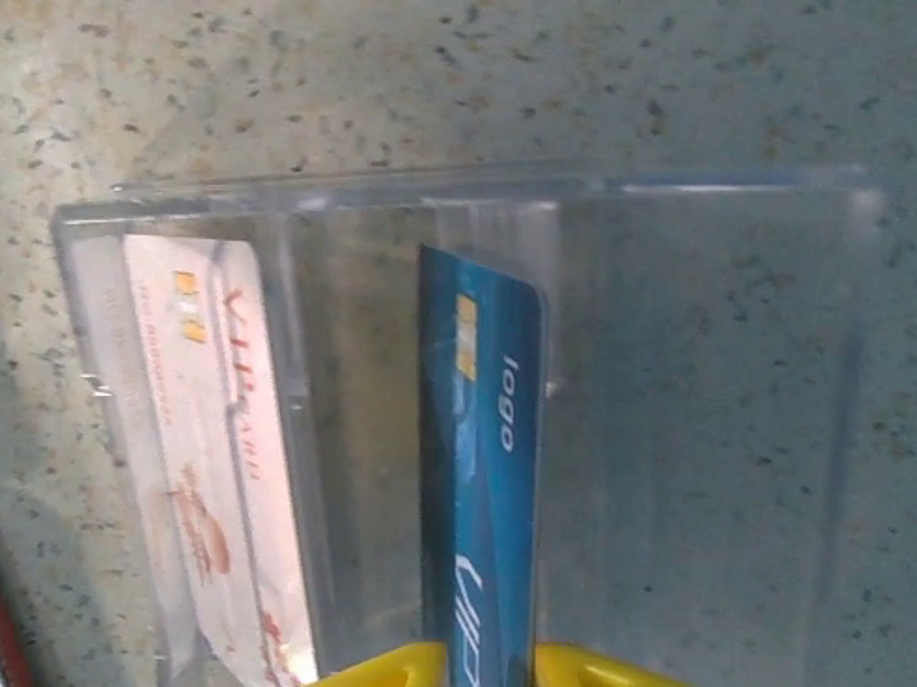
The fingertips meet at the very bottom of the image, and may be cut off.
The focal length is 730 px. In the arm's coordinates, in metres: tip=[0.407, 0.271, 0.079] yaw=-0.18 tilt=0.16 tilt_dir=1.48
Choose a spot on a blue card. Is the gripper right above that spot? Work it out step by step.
Blue card: pixel (480, 437)
Spot straight below the gripper: (490, 637)
Gap right in the image ≈ -0.001 m
Gap up in the image ≈ 0.027 m
Image right, in the arm's axes = (cos(yaw), sin(yaw)) = (cos(-0.18), sin(-0.18)) = (0.984, -0.179)
Image up, in the arm's axes = (-sin(yaw), cos(yaw)) = (0.179, 0.984)
Move = gap right × image right + gap up × image up = -0.001 × (0.984, -0.179) + 0.027 × (0.179, 0.984) = (0.004, 0.027) m
New position = tip + move = (0.407, 0.271) + (0.004, 0.027) = (0.411, 0.298) m
Distance to move = √(0.004² + 0.027²) = 0.027 m
Lined up (within 0.02 m)? 0.027 ≥ 0.02, so no
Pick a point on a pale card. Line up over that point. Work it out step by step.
Pale card: pixel (206, 437)
Spot straight below the gripper: (490, 637)
Gap right in the image ≈ -0.049 m
Gap up in the image ≈ 0.019 m
Image right, in the arm's axes = (cos(yaw), sin(yaw)) = (cos(-0.18), sin(-0.18)) = (0.984, -0.179)
Image up, in the arm's axes = (-sin(yaw), cos(yaw)) = (0.179, 0.984)
Move = gap right × image right + gap up × image up = -0.049 × (0.984, -0.179) + 0.019 × (0.179, 0.984) = (-0.045, 0.027) m
New position = tip + move = (0.407, 0.271) + (-0.045, 0.027) = (0.362, 0.298) m
Distance to move = √((-0.045)² + 0.027²) = 0.052 m
Lined up to begin with (within 0.02 m)? 0.052 ≥ 0.02, so no
